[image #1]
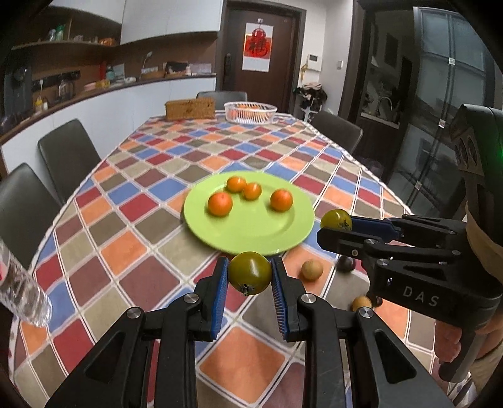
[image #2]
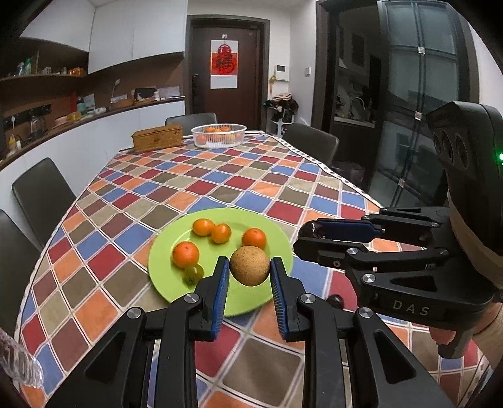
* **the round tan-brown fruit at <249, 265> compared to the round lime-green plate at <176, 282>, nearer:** the round tan-brown fruit
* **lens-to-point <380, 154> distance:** 116.9 cm
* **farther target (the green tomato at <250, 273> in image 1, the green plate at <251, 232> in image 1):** the green plate
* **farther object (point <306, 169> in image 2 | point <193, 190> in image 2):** point <306, 169> in image 2
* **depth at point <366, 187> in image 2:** 138.7 cm
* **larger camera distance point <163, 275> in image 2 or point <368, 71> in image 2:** point <368, 71> in image 2
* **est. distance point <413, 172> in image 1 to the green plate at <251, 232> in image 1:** 142.1 cm
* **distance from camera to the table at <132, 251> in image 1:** 24.5 cm
